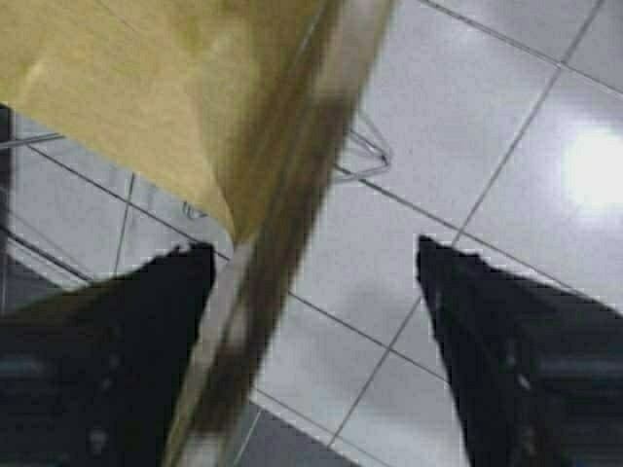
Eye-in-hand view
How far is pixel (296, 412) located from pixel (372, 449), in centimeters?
16.1cm
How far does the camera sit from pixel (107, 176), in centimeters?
109.2cm
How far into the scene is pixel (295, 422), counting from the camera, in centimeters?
123.3cm
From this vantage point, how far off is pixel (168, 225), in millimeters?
1101mm
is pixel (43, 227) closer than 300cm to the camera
Yep
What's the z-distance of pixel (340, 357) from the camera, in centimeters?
111.9cm
